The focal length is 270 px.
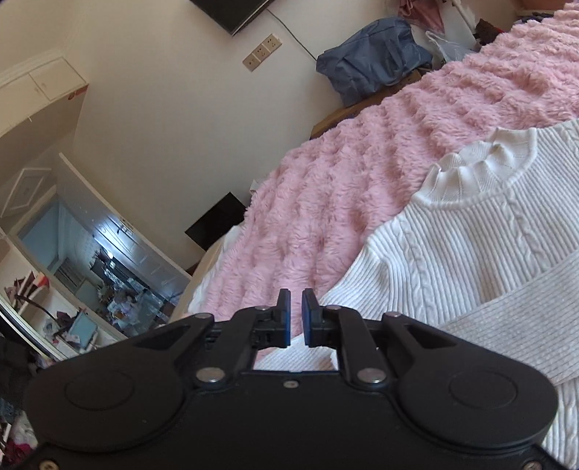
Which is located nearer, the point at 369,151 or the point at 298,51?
the point at 369,151

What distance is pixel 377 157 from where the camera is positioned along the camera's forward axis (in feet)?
1.40

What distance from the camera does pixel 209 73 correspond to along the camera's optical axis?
146.4 centimetres

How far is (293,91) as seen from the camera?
1.44m

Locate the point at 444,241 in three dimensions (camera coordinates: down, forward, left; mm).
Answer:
(6, 226, -145)

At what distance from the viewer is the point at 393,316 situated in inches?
3.45

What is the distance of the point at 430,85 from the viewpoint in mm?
492

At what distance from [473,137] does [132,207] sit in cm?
280.1

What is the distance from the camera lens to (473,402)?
39 mm

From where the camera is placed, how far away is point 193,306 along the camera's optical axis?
65.6cm

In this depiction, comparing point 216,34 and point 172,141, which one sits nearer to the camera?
point 216,34

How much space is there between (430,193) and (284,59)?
1445 millimetres

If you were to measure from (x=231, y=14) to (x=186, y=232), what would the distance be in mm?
1805

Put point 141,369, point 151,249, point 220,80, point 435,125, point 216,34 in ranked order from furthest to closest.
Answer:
point 151,249 > point 220,80 > point 216,34 > point 435,125 > point 141,369

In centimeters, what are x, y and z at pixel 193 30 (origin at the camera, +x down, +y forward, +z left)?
(-127.9, 127.0, 60.8)

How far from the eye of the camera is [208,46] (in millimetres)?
1336

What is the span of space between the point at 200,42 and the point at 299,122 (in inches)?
33.19

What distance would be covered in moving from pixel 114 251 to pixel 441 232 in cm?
346.6

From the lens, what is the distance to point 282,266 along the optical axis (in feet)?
1.27

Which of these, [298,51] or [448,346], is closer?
[448,346]

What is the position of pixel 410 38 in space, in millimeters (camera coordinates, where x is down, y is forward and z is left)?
(-935, 950, -578)

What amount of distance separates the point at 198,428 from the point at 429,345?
0.07m

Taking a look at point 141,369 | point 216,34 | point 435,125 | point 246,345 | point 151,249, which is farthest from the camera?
point 151,249
